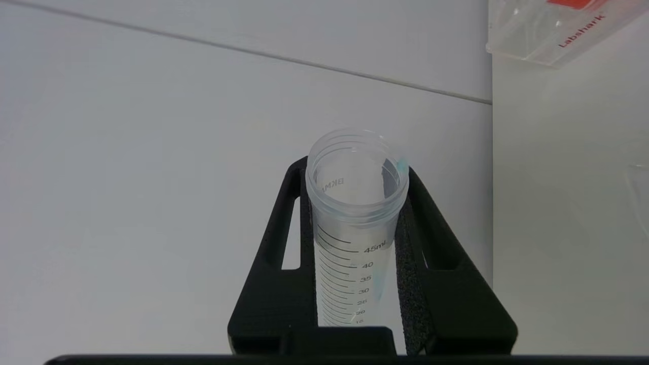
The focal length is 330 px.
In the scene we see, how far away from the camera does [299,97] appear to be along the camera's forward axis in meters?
0.352

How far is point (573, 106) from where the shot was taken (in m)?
0.291

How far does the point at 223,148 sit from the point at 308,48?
0.148 metres

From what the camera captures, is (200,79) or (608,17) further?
(200,79)

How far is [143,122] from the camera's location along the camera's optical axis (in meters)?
0.328

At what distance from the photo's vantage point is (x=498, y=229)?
0.353 m

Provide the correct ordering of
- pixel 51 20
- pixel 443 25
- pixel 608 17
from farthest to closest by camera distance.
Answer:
pixel 443 25, pixel 51 20, pixel 608 17

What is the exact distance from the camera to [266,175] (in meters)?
0.327

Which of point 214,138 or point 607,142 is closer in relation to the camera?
point 607,142

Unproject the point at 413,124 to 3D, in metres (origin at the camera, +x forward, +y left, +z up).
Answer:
(0.364, -0.103, 0.061)

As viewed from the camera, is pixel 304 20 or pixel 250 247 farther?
pixel 304 20

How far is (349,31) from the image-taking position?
0.380 metres

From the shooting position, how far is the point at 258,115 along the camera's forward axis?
1.125 ft

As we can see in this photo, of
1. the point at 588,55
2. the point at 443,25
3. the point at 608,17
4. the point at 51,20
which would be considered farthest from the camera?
the point at 443,25

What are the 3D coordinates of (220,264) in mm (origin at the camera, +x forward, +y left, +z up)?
(298, 92, -77)

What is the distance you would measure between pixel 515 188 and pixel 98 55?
1.521 feet

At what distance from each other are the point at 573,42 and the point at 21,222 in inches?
19.74

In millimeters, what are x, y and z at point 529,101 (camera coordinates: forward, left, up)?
(341, -219, 83)

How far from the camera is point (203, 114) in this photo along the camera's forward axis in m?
0.336

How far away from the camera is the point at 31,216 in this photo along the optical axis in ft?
0.969

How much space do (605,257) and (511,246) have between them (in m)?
0.102

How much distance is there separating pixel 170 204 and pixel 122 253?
6.0cm

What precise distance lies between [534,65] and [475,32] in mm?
101
